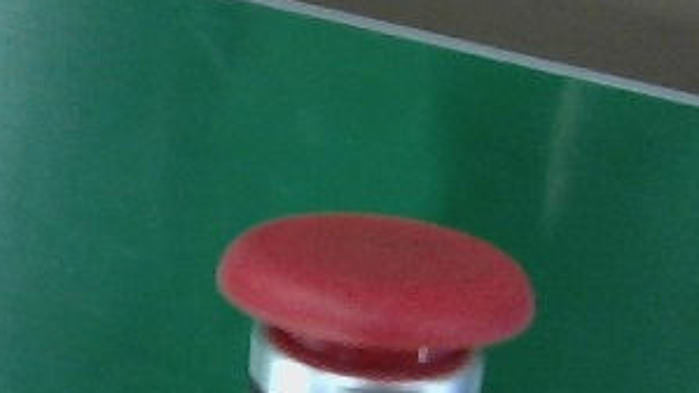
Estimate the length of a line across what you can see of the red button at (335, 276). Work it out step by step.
Physical span ≈ 4.2 cm
Endpoints: (225, 255), (531, 314)
Span in pixels = sqrt((531 - 225)^2 + (314 - 255)^2) = 312 px
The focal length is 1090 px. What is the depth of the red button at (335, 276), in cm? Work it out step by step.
Depth = focal length * physical span / span in pixels = 1090 * 4.2 / 312 = 14.7 cm
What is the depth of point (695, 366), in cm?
19.2
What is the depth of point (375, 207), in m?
0.189
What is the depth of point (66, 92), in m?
0.188
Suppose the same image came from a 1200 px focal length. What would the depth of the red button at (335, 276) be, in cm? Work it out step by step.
Depth = focal length * physical span / span in pixels = 1200 * 4.2 / 312 = 16.2 cm
